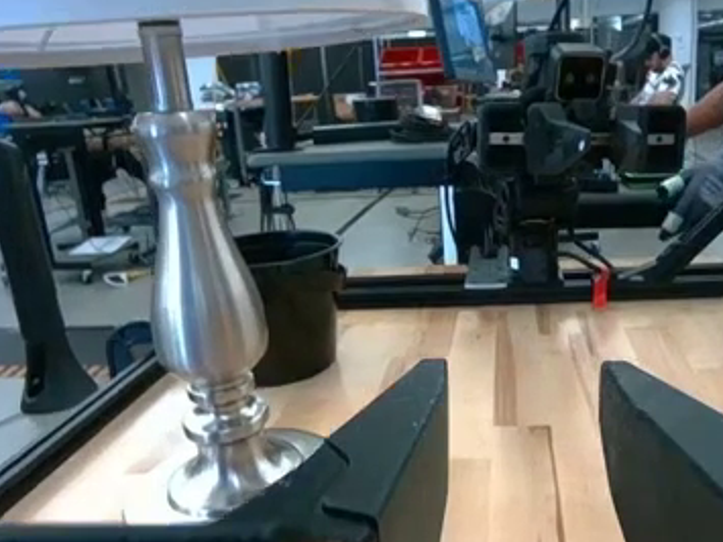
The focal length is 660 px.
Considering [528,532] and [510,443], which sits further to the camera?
[510,443]

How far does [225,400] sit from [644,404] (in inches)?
12.61

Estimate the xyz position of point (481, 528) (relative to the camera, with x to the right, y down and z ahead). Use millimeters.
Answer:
(69, 148, 372)

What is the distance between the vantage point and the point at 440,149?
120.0 cm

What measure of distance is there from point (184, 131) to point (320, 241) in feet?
1.17

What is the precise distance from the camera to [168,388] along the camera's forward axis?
2.150ft

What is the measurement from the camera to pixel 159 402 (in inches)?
24.72

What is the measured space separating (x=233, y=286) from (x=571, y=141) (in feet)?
0.94

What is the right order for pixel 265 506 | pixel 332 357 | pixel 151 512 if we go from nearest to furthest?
pixel 265 506 < pixel 151 512 < pixel 332 357

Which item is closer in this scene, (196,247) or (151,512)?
(196,247)

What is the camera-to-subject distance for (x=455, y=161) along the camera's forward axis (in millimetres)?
952

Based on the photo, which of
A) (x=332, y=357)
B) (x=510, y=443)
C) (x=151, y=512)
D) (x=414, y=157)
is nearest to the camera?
(x=151, y=512)

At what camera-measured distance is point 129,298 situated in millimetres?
3781

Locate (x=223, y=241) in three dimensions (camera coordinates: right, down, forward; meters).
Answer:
(-0.071, -0.016, 0.364)

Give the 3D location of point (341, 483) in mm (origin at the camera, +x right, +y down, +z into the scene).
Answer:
(-2, 21, 66)

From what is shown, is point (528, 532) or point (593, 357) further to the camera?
point (593, 357)

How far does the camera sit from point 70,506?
47.6 cm

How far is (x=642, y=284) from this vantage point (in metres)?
0.74

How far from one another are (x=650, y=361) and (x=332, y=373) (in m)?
0.29

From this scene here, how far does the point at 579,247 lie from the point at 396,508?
837 millimetres

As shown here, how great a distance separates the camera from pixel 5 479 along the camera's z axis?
498 millimetres

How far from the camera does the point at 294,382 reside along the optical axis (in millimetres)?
628

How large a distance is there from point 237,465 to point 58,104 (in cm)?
495.3
